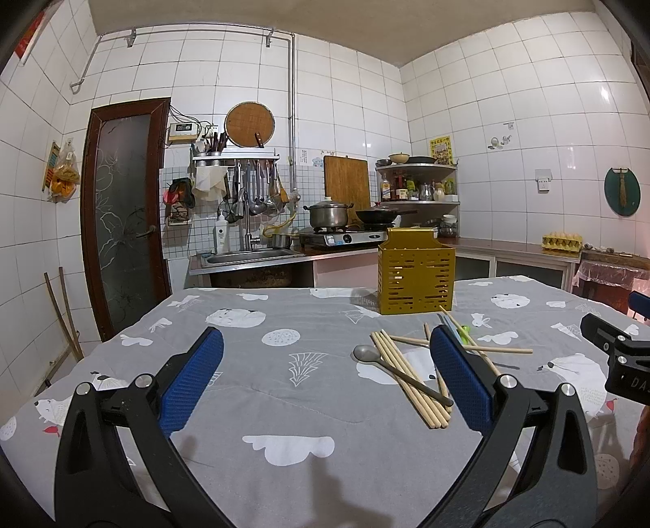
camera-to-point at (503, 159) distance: 152 cm
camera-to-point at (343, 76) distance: 188 cm
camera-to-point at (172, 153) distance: 132 cm
